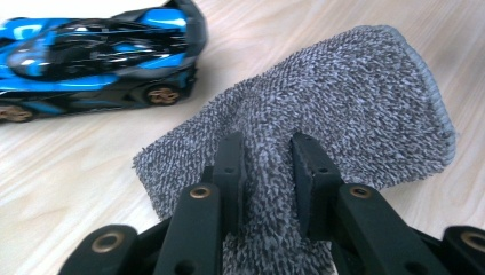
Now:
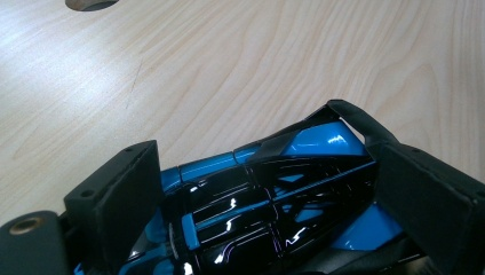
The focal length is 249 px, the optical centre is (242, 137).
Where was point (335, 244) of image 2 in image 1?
[139, 63]
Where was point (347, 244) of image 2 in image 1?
[145, 64]
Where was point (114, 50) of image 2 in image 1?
out of view
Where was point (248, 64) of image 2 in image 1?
out of view
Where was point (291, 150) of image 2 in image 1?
[144, 19]
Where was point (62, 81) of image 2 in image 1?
out of view
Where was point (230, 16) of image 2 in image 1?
out of view
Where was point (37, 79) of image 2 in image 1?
out of view
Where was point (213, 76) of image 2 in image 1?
out of view
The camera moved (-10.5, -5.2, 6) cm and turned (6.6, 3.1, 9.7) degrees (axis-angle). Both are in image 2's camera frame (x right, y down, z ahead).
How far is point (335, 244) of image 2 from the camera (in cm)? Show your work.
Match in image 1: (139, 63)
Lens distortion: small
With the camera's turn undone = (139, 63) rotated by (-6.6, -3.1, -9.7) degrees = (117, 111)
Parallax in x = 117 - 335 = -218 px
Pixels from centre = 117 - 242 = -125 px
Depth = (focal length · move right - pixels from centre · move ahead) / parallax = (249 · (-10.5) - (-125) · 6) / (-218) = (-2614.5 - (-750)) / (-218) = -1864.5 / (-218) = 8.6 cm
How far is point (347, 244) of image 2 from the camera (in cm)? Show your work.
Match in image 1: (145, 64)
Lens distortion: small
With the camera's turn undone = (145, 64) rotated by (-6.6, -3.1, -9.7) degrees = (123, 111)
Parallax in x = 123 - 347 = -224 px
Pixels from centre = 123 - 242 = -119 px
Depth = (focal length · move right - pixels from centre · move ahead) / parallax = (249 · (-10.5) - (-119) · 6) / (-224) = (-2614.5 - (-714)) / (-224) = -1900.5 / (-224) = 8.5 cm
